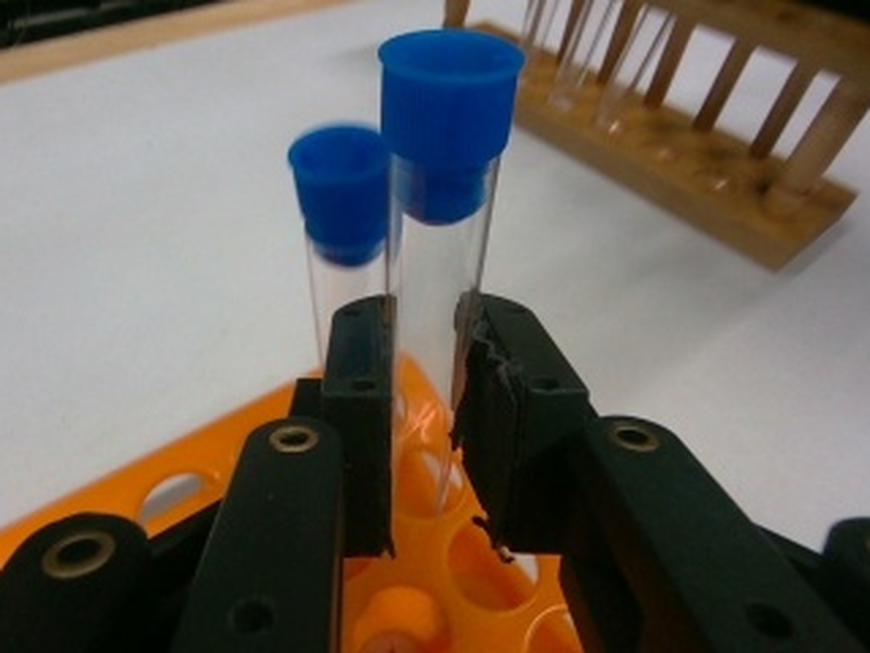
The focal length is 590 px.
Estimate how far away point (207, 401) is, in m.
0.198
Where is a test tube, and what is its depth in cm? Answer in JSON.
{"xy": [449, 69], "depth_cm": 6.0}
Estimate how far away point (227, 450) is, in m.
0.131
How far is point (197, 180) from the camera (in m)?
0.282
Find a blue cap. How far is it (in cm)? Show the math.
Location: (338, 156)
Edges: (338, 126), (338, 262)
Apparent span = 262 - 126 = 136 px
Real span: about 2.0 cm
Depth = focal length * real span / apparent span = 590 * 2.0 / 136 = 8.7 cm
